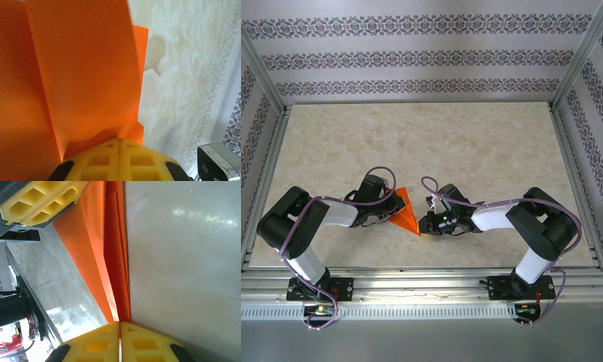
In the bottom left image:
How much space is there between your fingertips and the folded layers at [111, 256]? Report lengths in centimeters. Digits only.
4.6
